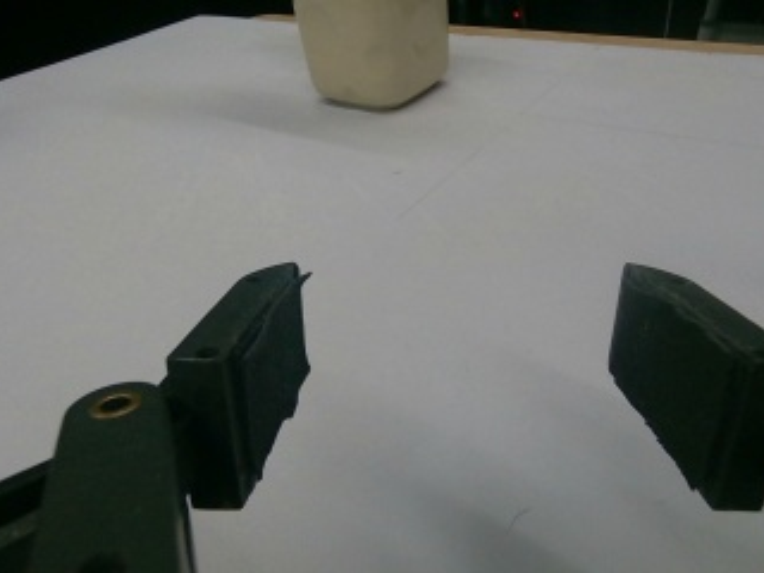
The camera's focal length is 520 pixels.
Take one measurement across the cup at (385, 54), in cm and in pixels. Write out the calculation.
Physical size: about 9.6 cm
Endpoints: (304, 54), (447, 54)
Apparent size = 447 - 304 = 143 px
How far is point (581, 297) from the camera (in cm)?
18.8
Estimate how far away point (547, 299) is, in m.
0.19
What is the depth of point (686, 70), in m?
0.35
